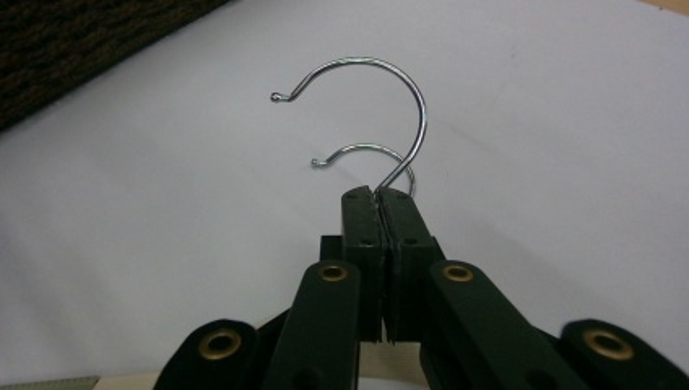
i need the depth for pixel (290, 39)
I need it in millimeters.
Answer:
roughly 237 mm
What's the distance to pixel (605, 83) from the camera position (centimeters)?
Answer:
roughly 19.7 cm
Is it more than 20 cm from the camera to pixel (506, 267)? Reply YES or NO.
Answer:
NO
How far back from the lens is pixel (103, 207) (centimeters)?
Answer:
roughly 17.6 cm
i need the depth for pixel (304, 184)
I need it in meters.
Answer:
roughly 0.176 m
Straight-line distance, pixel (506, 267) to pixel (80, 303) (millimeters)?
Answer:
roughly 182 mm
